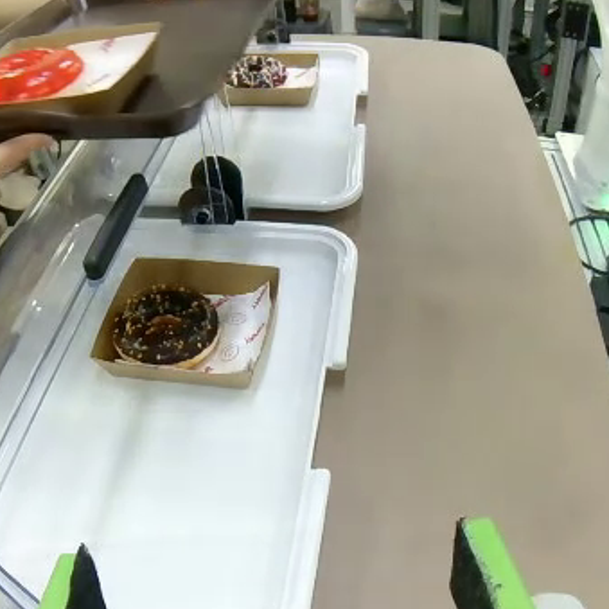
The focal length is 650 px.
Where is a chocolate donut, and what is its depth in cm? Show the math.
Pixel: (167, 326)
Opposite edges: (115, 320), (217, 330)
Size in the image = sqrt((217 - 115)**2 + (330 - 320)**2) = 102 px
Real size ~ 9.2 cm
Distance = focal length * real size / size in the image = 650 * 9.2 / 102 = 58.6 cm
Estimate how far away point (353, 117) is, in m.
0.80
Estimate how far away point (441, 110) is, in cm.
83.3
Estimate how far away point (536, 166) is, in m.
0.73
